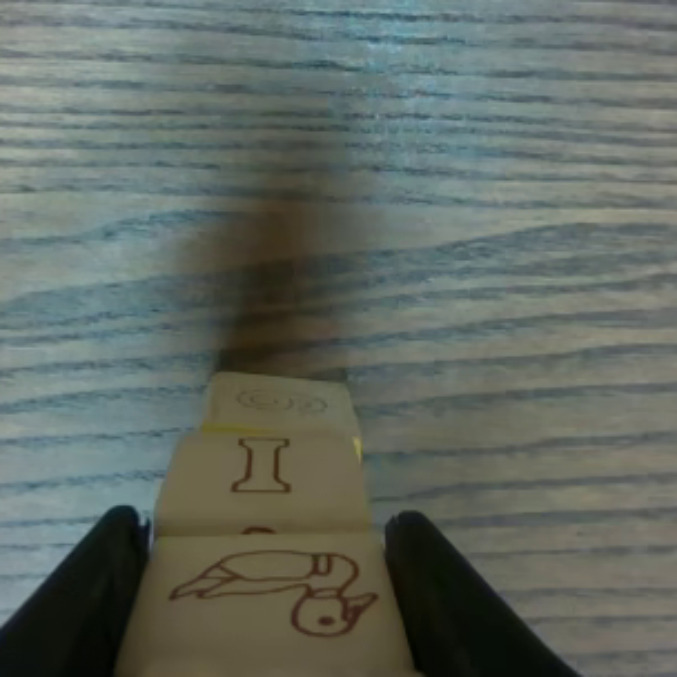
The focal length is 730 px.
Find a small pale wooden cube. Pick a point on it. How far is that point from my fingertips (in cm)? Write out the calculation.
Where the fingertips would meet: at (283, 547), depth ≈ 9.5 cm
Small pale wooden cube: at (250, 484), depth ≈ 10.7 cm
Ahead = object depth - fingertip depth = 10.7 - 9.5 = 1.2 cm
Right of the fingertips ≈ -0.5 cm
Down from the fingertips ≈ -0.5 cm
Straight-line distance = sqrt(ahead^2 + right^2 + down^2) = sqrt(1.2^2 + (-0.5)^2 + (-0.5)^2) = 1.4 cm
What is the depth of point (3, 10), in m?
0.14
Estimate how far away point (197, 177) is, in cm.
15.0
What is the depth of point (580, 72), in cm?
14.7
